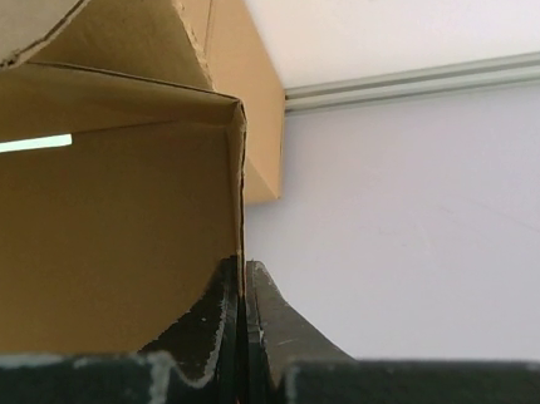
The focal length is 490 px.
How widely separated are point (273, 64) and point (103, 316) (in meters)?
0.571

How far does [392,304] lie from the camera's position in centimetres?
60.9

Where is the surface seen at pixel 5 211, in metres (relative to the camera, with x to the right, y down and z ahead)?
(-0.106, 0.004, 0.190)

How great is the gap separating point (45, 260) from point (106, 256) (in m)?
0.027

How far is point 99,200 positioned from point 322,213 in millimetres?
521

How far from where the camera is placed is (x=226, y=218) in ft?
0.553

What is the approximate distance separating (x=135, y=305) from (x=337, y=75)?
60.4cm

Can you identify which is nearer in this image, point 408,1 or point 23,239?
point 23,239

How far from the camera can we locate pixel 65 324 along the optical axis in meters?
0.190

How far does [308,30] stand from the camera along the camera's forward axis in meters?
0.648

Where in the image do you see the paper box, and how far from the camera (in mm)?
[27,235], 190 mm

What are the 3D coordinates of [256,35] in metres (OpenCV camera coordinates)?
(-0.018, -0.213, 0.634)

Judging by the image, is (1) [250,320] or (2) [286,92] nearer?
(1) [250,320]

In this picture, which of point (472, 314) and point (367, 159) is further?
point (367, 159)

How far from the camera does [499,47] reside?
2.169 feet

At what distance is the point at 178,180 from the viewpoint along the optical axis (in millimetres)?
174

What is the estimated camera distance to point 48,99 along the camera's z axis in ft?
0.473

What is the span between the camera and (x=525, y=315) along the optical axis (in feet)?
1.850
